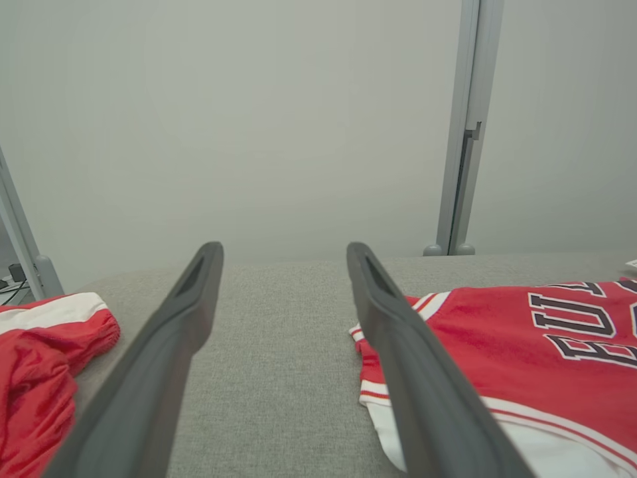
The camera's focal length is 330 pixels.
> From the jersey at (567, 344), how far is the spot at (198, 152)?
It's about 654 mm.
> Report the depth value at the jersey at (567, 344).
253 mm, roughly.
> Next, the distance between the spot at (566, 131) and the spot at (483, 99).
The distance is about 180 mm.
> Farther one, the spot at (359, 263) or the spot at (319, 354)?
The spot at (319, 354) is the more distant one.
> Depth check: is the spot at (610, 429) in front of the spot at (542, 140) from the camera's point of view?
yes
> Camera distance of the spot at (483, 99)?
About 624 mm.
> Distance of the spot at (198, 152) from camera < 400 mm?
no
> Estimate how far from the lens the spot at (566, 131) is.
It's 647 mm away.
